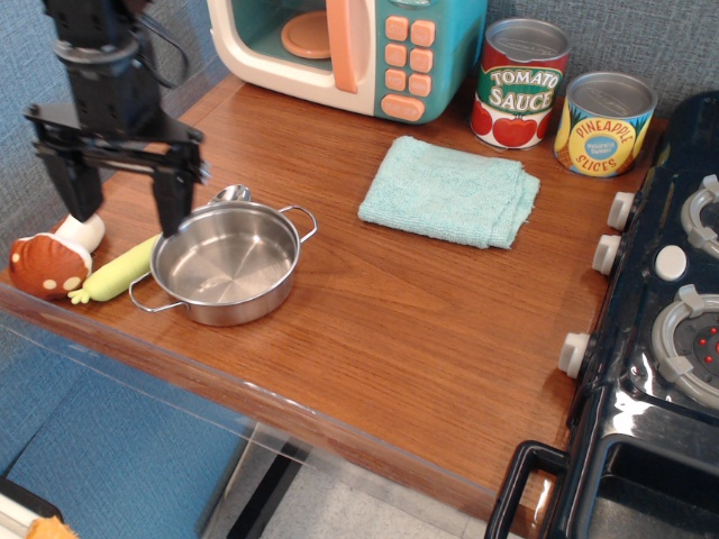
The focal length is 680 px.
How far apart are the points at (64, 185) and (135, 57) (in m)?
0.088
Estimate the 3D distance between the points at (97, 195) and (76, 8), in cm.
13.0
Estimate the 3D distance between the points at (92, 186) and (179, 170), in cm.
7.5
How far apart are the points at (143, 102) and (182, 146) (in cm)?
3.1
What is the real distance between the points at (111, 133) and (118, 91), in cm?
2.6
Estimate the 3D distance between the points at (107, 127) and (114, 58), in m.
0.042
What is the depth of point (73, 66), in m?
0.333
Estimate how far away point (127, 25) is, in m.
0.339
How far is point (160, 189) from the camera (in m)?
0.380
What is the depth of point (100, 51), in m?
0.336
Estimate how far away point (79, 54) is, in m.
0.333
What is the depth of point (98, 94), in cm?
35.1
